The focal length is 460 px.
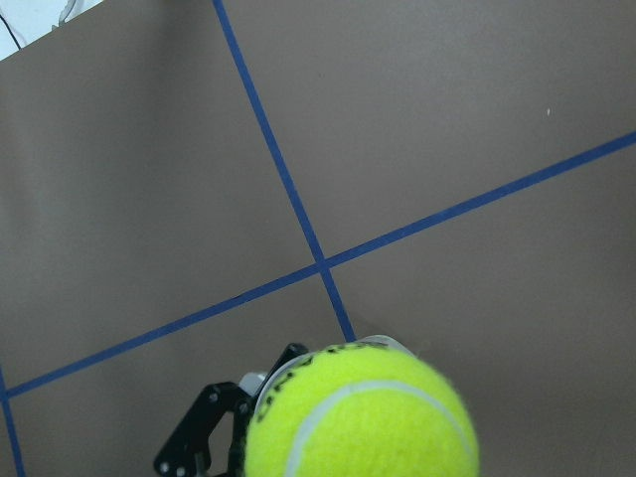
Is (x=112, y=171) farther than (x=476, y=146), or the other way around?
(x=112, y=171)

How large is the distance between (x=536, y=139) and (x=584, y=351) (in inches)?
7.48

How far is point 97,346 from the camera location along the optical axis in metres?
0.495

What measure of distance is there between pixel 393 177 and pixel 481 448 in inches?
10.05

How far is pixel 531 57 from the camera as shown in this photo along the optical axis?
42.7 centimetres

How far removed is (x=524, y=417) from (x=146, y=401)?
1.195 ft

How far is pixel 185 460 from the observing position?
246mm

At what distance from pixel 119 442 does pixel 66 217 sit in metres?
0.255

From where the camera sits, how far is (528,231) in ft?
1.343

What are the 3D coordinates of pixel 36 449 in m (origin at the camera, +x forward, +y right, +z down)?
(0.498, -0.308, 0.233)

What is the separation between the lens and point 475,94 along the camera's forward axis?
1.424 feet

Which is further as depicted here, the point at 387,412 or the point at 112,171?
the point at 112,171

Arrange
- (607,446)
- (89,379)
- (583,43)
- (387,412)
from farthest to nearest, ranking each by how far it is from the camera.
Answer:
1. (89,379)
2. (583,43)
3. (607,446)
4. (387,412)

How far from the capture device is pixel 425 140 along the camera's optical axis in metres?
0.440

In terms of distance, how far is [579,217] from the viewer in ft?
1.315

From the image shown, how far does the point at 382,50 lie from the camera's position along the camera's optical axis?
0.461m

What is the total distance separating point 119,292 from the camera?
19.56 inches

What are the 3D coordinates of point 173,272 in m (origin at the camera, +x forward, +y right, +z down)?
(0.485, -0.153, 0.038)

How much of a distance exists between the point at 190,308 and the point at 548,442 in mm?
353

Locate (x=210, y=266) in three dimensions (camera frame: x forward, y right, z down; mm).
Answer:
(476, -112, 31)

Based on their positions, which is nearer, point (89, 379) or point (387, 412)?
point (387, 412)

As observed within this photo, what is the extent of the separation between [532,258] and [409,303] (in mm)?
114

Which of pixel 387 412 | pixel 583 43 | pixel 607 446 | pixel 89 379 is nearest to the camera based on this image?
pixel 387 412
